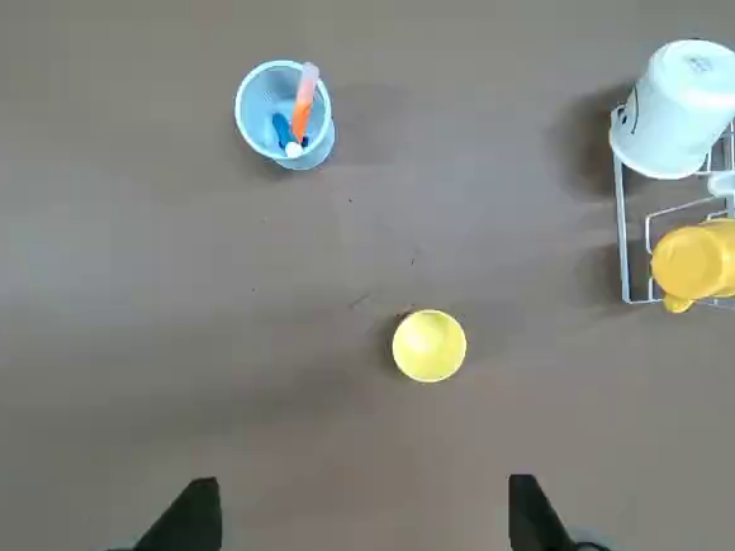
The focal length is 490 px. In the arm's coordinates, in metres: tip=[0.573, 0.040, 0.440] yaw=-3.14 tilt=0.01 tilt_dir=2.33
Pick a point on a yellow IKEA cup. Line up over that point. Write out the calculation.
Yellow IKEA cup: pixel (714, 259)
Spot straight below the gripper: (387, 308)
Gap right in the picture ≈ 0.283 m
Gap up in the picture ≈ 0.060 m
Picture right, in the arm's axes = (cos(yaw), sin(yaw)) = (cos(-3.14), sin(-3.14)) = (-1.000, -0.002)
Picture up, in the arm's axes = (-sin(yaw), cos(yaw)) = (0.002, -1.000)
Move = gap right × picture right + gap up × picture up = 0.283 × (-1.000, -0.002) + 0.060 × (0.002, -1.000) = (-0.283, -0.061) m
Target = tip + move = (0.573, 0.040) + (-0.283, -0.061) = (0.290, -0.021) m
Distance to move = √((-0.283)² + (-0.061)²) = 0.289 m
Lined up to begin with (within 0.02 m)? 0.289 ≥ 0.02, so no
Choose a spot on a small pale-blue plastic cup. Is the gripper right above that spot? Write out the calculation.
Small pale-blue plastic cup: pixel (265, 94)
Spot straight below the gripper: (387, 308)
Gap right in the picture ≈ -0.119 m
Gap up in the picture ≈ 0.225 m
Picture right, in the arm's axes = (cos(yaw), sin(yaw)) = (cos(-3.14), sin(-3.14)) = (-1.000, -0.002)
Picture up, in the arm's axes = (-sin(yaw), cos(yaw)) = (0.002, -1.000)
Move = gap right × picture right + gap up × picture up = -0.119 × (-1.000, -0.002) + 0.225 × (0.002, -1.000) = (0.119, -0.225) m
Target = tip + move = (0.573, 0.040) + (0.119, -0.225) = (0.692, -0.185) m
Distance to move = √(0.119² + (-0.225)²) = 0.255 m
Lined up (within 0.02 m)? 0.255 ≥ 0.02, so no
